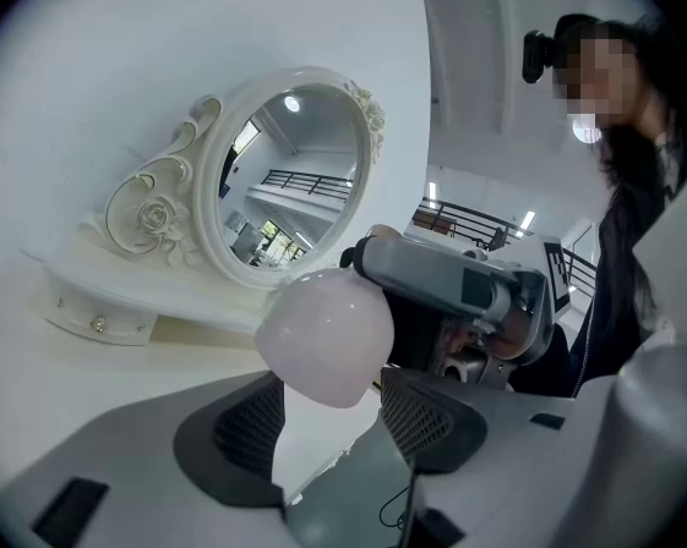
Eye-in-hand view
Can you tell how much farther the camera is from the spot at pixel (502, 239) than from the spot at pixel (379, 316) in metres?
2.628
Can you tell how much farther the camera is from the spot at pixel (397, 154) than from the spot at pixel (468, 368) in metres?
0.622
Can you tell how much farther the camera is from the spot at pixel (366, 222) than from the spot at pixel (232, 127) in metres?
0.503
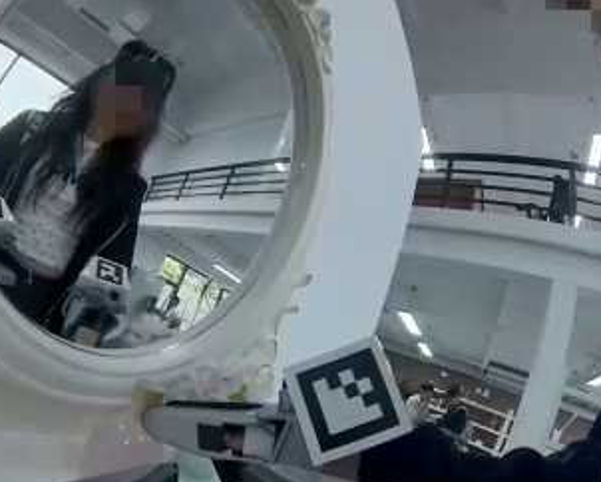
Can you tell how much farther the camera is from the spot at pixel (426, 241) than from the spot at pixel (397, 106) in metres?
2.057
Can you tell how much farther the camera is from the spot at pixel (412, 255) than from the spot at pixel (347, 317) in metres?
2.314
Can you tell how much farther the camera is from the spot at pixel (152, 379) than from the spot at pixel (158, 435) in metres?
0.103
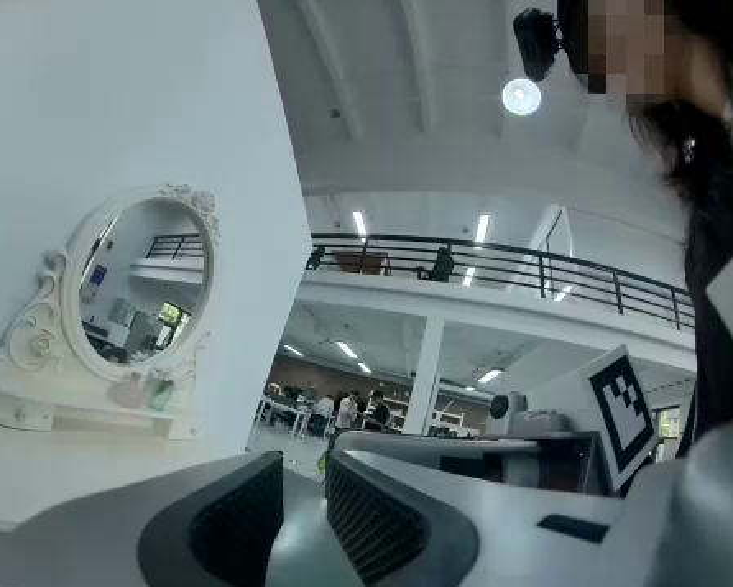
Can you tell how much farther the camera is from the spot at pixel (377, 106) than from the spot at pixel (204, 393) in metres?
3.314
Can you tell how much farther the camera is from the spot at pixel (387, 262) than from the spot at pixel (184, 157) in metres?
3.385
